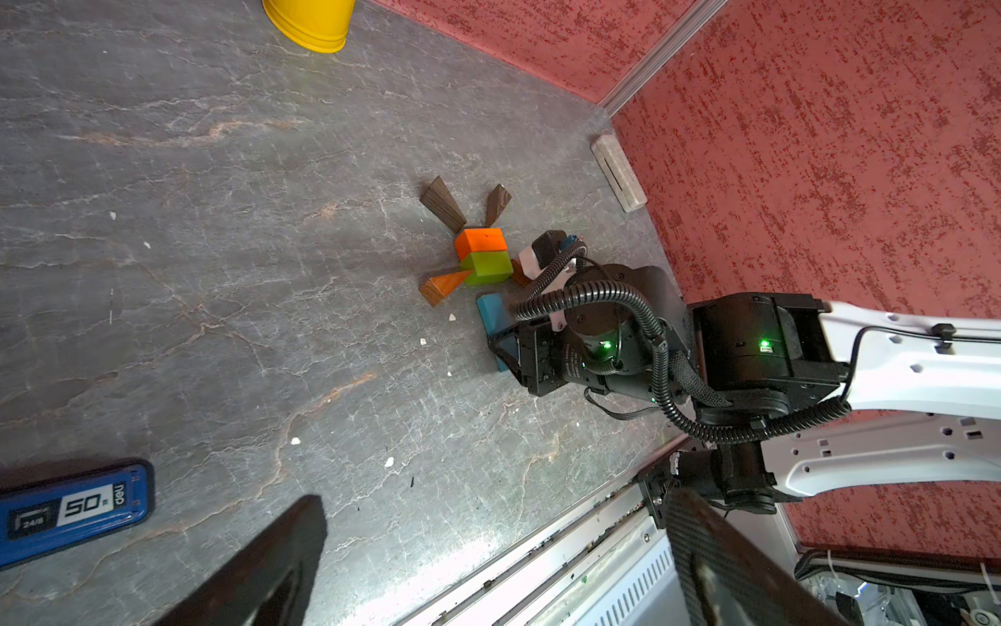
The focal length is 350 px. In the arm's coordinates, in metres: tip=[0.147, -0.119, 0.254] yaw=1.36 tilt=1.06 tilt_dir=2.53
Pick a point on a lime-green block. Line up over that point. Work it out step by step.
Lime-green block: pixel (491, 268)
Going straight down, the gripper lands at: (320, 503)
Gap right in the picture ≈ 0.142 m
Gap up in the picture ≈ 0.242 m
Picture right, in the arm's axes = (cos(yaw), sin(yaw)) = (cos(1.36), sin(1.36)) = (0.209, 0.978)
Picture up, in the arm's axes = (-sin(yaw), cos(yaw)) = (-0.978, 0.209)
Move = gap right × picture right + gap up × picture up = 0.142 × (0.209, 0.978) + 0.242 × (-0.978, 0.209) = (-0.207, 0.189) m
New position = tip + move = (0.147, -0.119) + (-0.207, 0.189) = (-0.060, 0.070) m
Length of the move = √((-0.207)² + 0.189²) = 0.280 m
Already lined up (within 0.02 m)? 0.280 ≥ 0.02, so no
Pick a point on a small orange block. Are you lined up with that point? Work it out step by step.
Small orange block: pixel (477, 240)
Going straight down, the gripper lands at: (320, 503)
Gap right in the picture ≈ 0.121 m
Gap up in the picture ≈ 0.272 m
Picture right, in the arm's axes = (cos(yaw), sin(yaw)) = (cos(1.36), sin(1.36)) = (0.209, 0.978)
Picture up, in the arm's axes = (-sin(yaw), cos(yaw)) = (-0.978, 0.209)
Move = gap right × picture right + gap up × picture up = 0.121 × (0.209, 0.978) + 0.272 × (-0.978, 0.209) = (-0.241, 0.175) m
New position = tip + move = (0.147, -0.119) + (-0.241, 0.175) = (-0.094, 0.056) m
Length of the move = √((-0.241)² + 0.175²) = 0.298 m
Lined up (within 0.02 m)? 0.298 ≥ 0.02, so no
